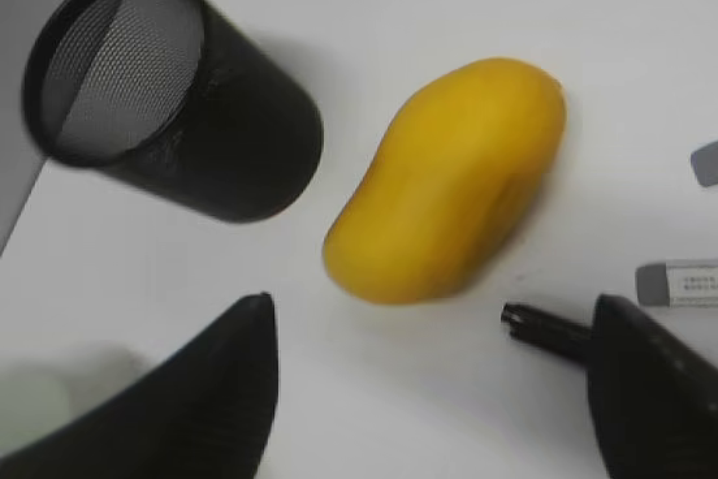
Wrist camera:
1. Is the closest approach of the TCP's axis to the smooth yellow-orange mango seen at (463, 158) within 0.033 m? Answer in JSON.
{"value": true}
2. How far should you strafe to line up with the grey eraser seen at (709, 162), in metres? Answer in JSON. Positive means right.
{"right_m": 0.110}
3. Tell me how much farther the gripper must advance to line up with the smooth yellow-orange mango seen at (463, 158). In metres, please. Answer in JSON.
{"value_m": 0.120}
